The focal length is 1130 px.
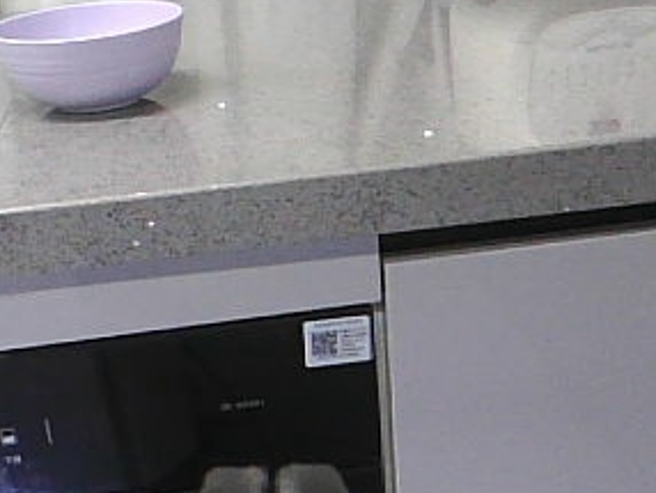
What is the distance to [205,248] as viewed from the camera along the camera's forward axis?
623 mm

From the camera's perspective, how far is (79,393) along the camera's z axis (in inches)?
26.16

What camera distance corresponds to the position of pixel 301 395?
687mm

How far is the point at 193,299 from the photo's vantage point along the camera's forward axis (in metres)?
0.650

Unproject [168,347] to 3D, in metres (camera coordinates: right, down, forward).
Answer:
(-0.093, 0.059, 0.663)

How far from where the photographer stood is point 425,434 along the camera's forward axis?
704 millimetres

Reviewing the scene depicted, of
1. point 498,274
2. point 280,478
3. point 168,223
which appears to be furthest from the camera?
point 498,274

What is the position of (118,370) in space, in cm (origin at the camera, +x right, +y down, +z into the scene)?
(-12.3, 7.3, 66.3)

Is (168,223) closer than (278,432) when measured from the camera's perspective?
Yes

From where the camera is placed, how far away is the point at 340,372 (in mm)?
685

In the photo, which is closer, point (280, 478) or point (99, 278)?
point (280, 478)

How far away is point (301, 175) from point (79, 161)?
0.475 feet

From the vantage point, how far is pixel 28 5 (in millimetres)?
1198

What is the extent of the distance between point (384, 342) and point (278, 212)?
11.4cm

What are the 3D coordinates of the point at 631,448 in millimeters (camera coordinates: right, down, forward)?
(191, 128, 727)

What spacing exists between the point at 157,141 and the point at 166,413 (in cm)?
16.7

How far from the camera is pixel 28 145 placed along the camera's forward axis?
28.00 inches

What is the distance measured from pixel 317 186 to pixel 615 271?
190 millimetres

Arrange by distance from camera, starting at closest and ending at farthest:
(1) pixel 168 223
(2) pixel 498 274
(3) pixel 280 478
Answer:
(3) pixel 280 478, (1) pixel 168 223, (2) pixel 498 274

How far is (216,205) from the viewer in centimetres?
61.4

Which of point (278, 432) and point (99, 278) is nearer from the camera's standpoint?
point (99, 278)

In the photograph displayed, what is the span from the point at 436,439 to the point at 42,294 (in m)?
0.256

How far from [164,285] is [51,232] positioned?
7.2 cm
